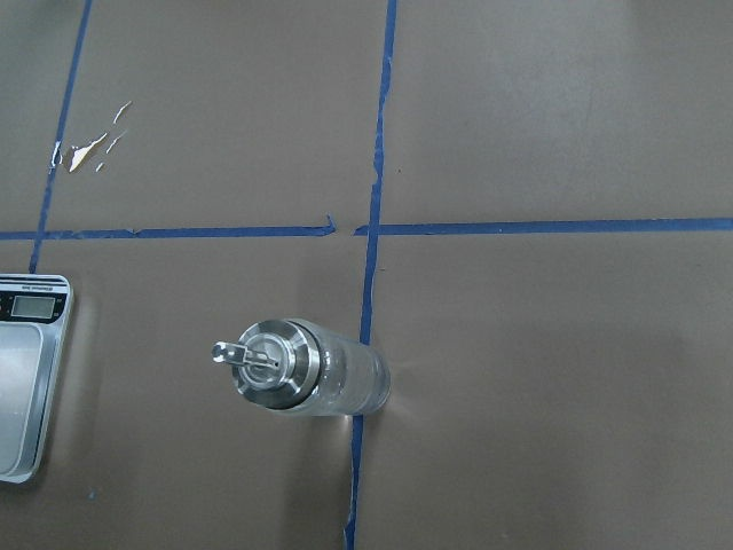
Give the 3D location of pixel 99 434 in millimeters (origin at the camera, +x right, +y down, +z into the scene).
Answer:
(-262, 157, 515)

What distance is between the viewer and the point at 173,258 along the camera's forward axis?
539mm

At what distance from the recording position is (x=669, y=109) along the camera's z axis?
440 mm

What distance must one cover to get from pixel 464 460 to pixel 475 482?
1.9cm

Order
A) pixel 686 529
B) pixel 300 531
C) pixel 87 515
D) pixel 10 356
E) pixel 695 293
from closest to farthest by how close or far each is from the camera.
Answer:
pixel 686 529, pixel 695 293, pixel 300 531, pixel 87 515, pixel 10 356

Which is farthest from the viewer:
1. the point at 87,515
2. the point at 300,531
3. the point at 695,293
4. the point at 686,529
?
the point at 87,515

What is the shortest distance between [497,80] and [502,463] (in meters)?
0.334

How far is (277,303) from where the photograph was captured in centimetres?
49.6

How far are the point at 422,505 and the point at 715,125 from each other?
38.7 centimetres

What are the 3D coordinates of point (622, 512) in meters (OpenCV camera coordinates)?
(0.185, 0.174, 0.384)

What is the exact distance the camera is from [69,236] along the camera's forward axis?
58.2 cm

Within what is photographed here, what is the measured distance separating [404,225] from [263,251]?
14.0 centimetres

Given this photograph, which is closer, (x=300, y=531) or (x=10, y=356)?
(x=300, y=531)

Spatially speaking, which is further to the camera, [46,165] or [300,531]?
[46,165]

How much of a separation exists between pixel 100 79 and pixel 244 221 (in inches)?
11.05

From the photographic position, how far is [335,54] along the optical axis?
1.781 ft

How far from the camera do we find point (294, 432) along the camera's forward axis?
463 millimetres

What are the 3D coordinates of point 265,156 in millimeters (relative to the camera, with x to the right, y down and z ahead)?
(-104, -119, 537)

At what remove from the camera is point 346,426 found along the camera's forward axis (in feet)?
1.484

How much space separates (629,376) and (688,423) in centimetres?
5.0

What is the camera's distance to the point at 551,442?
1.336 feet

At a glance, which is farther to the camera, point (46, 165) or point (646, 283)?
point (46, 165)

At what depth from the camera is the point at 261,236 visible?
51.7 cm
